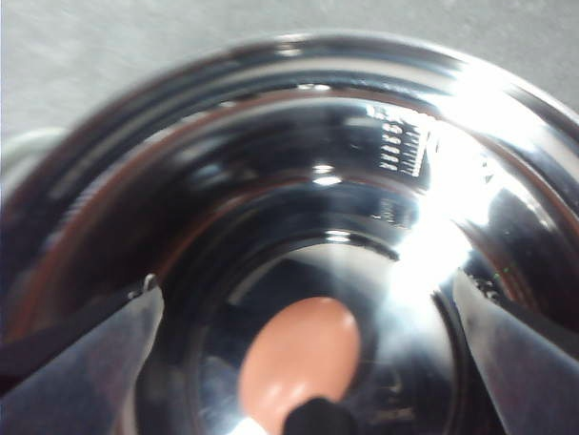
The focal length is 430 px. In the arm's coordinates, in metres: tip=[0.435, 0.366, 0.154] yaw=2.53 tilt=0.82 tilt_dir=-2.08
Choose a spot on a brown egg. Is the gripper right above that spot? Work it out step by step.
Brown egg: at (303, 354)
Where the gripper would land: (322, 316)
Offset right in the picture: about -0.008 m
Offset up in the picture: about -0.015 m
Picture right, in the arm's axes = (cos(yaw), sin(yaw)) = (cos(2.53), sin(2.53)) = (-0.819, 0.574)
Picture up, in the arm's axes = (-sin(yaw), cos(yaw)) = (-0.574, -0.819)
Move = offset right * picture right + offset up * picture up = -0.008 * (-0.819, 0.574) + (-0.015) * (-0.574, -0.819) = (0.015, 0.008) m
Goal = tip + move = (0.435, 0.366) + (0.015, 0.008) = (0.450, 0.374) m
Length of the move = sqrt(0.015^2 + 0.008^2) = 0.017 m
Lined up (within 0.02 m)? 0.017 < 0.02, so yes
